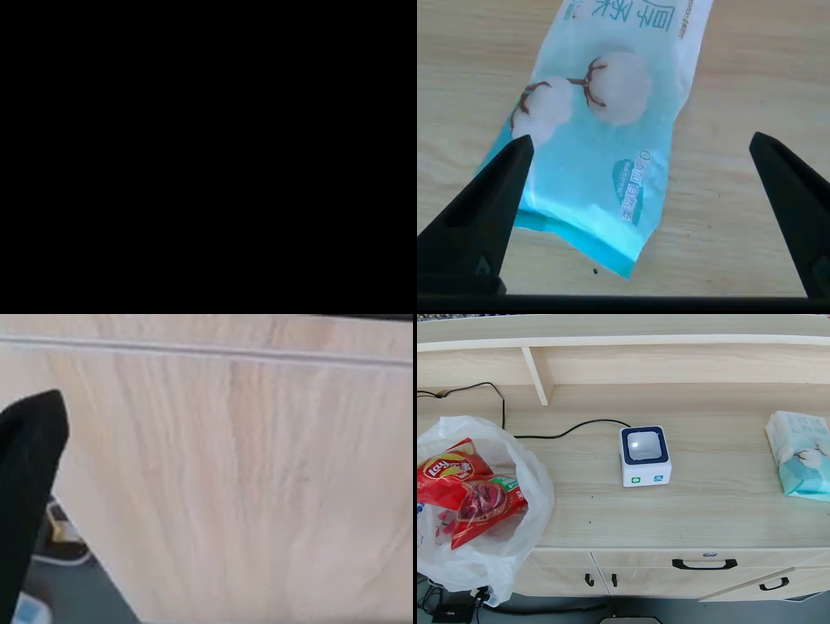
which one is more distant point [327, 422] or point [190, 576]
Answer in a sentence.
That's point [190, 576].
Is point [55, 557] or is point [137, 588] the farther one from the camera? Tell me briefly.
Looks like point [55, 557].
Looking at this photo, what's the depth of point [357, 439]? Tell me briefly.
Estimated at 47.3 cm.
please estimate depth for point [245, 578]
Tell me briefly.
Estimated at 79.4 cm.
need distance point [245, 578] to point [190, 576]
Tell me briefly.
Approximately 6.2 cm.
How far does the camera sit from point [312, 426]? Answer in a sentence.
The camera is 46.4 cm from point [312, 426].
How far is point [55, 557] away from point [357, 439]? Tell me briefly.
About 74.4 cm, straight-line.
